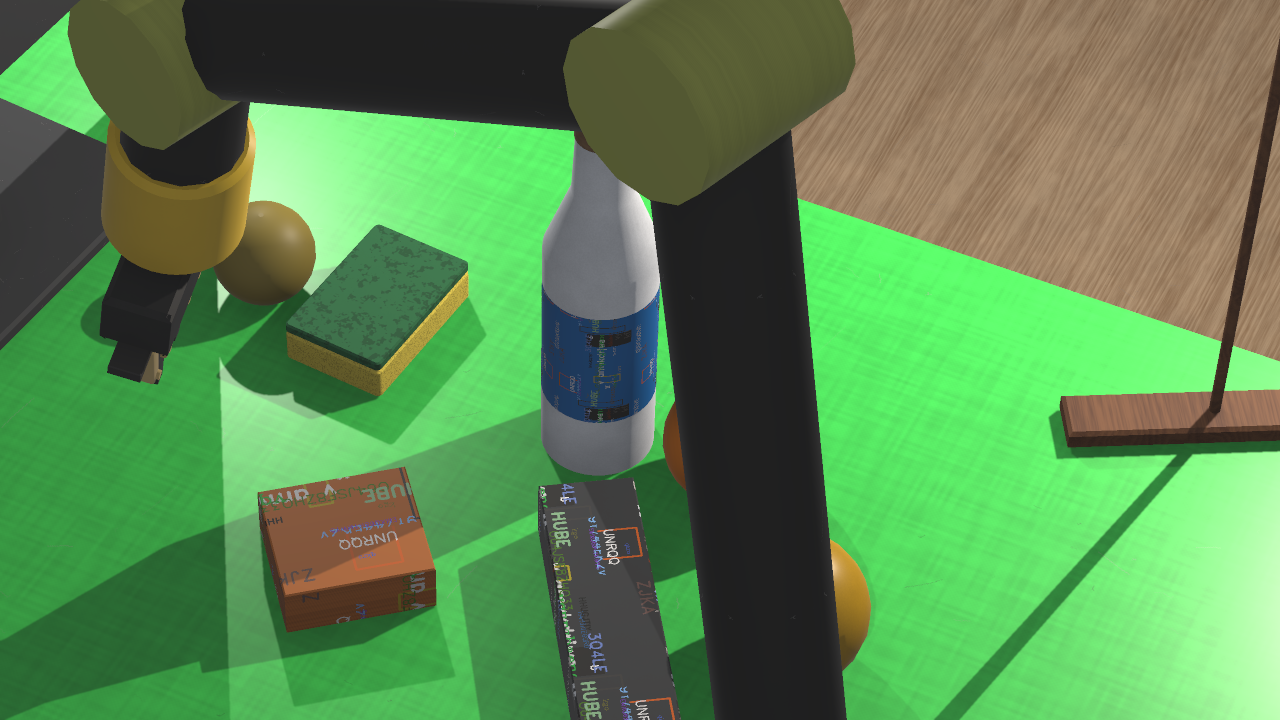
The sponge at <377, 310> — depth?
1. 3.7 m 2. 2.0 m
2

Camera-to-box at <346, 549> range?
1. 1.9 m 2. 3.6 m 3. 6.9 m 4. 13.0 m
1

distance from point <440, 127> to the sponge at <377, 310>?
1. 0.2 m 2. 0.3 m
1

I need the actual distance from the ball at <269, 256> to the bottle at <599, 323>, not the on-screen one.
1. 0.2 m 2. 0.1 m
1

Has the bottle at <599, 323> got more than 1 m of space between it and the camera?
1. No 2. Yes
2

